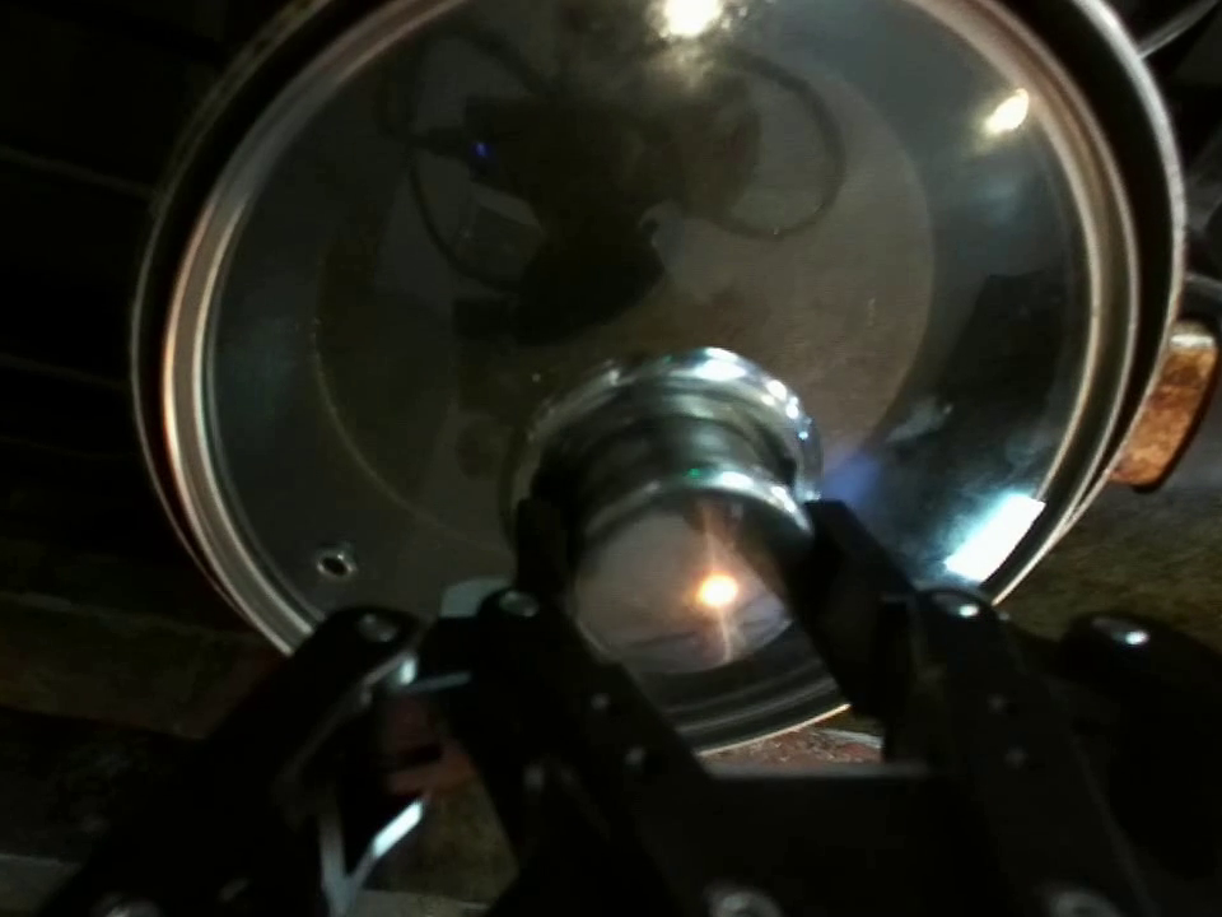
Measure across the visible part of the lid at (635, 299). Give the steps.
True span ≈ 17.2 cm
Endpoints: (169, 337), (1132, 260)
Apparent span = √((1132 − 169)² + (337 − 260)²) = 966 px
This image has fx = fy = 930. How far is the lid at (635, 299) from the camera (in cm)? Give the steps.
Depth = focal length × true span ÷ apparent span = 930 × 17.2 ÷ 966 = 16.6 cm
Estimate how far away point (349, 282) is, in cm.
16.8
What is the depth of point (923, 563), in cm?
20.6
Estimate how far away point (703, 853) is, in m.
0.07
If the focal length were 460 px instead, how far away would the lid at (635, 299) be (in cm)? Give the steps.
Depth = focal length × true span ÷ apparent span = 460 × 17.2 ÷ 966 = 8.2 cm
